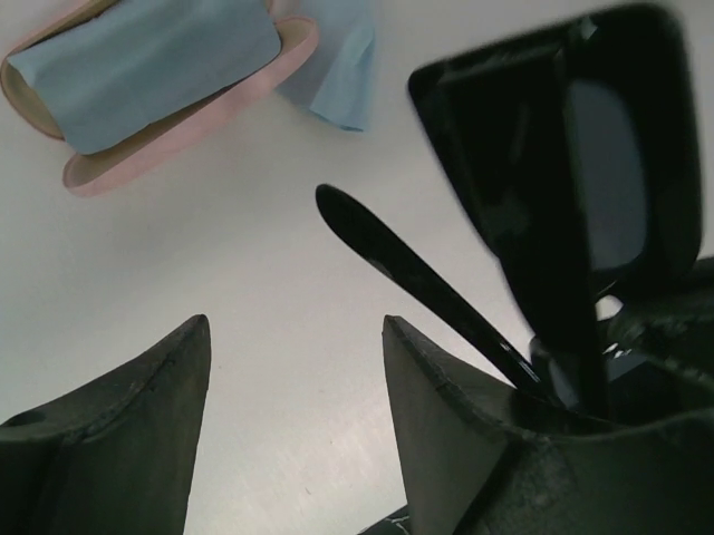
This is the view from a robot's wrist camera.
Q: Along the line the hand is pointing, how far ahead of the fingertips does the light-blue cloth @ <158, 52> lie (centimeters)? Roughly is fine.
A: roughly 19 cm
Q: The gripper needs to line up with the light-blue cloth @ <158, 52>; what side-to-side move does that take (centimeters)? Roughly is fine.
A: left 8 cm
